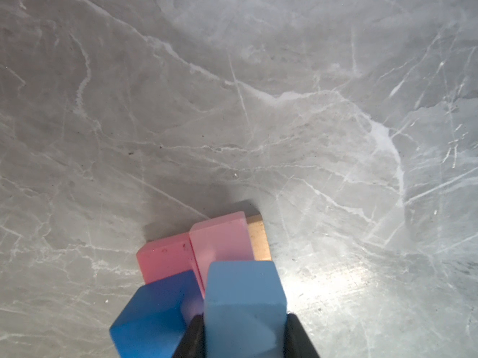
[request] Please estimate how far the pink bar at (221, 241) lies ahead of the gripper tips along its pointing axis.
[reply] 3.8 cm
[request] right shift needed to reach the pink bar at (221, 241)?
[reply] no
[request] Which ways, and how much each, should the gripper shift so its fingertips land on the light-blue cube at (245, 304)?
[reply] 0.1 cm to the right, 1.6 cm up, 0.2 cm back
